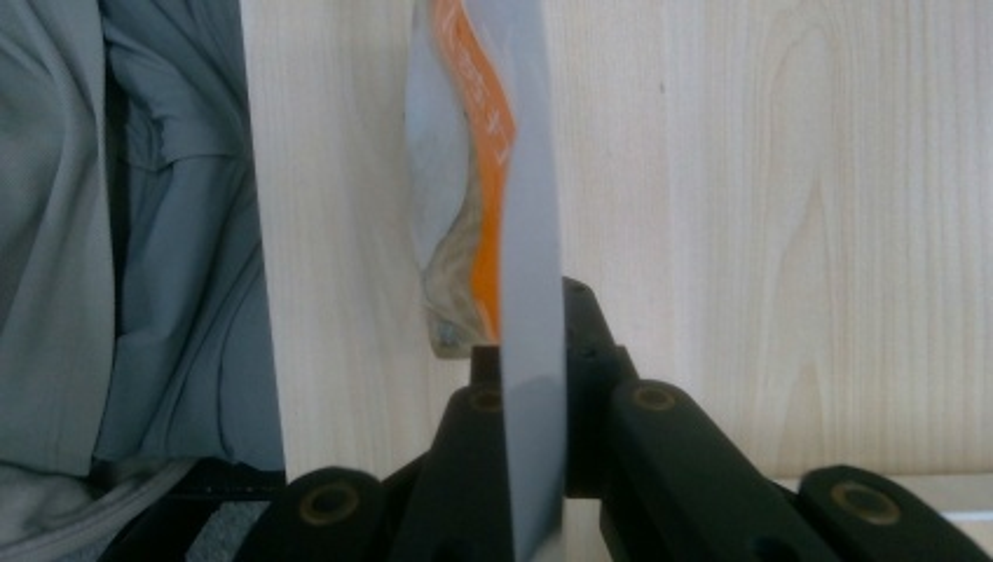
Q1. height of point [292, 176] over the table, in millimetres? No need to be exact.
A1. ~0 millimetres.

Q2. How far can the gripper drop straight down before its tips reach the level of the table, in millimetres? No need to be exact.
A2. ~128 millimetres.

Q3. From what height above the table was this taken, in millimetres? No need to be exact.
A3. ~240 millimetres.

